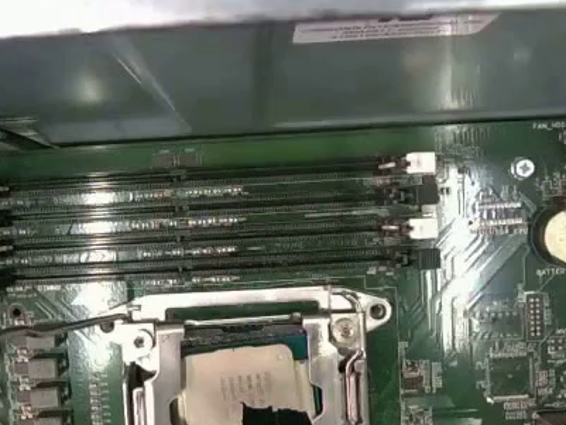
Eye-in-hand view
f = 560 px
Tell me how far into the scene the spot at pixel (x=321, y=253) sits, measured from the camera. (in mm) 196
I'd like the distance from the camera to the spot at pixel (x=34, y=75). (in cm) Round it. 11
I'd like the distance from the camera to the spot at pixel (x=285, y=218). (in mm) 195
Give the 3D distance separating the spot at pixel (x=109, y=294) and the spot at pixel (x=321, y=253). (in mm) 76
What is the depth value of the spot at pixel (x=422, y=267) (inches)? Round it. 7
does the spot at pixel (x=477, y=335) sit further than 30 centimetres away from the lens no
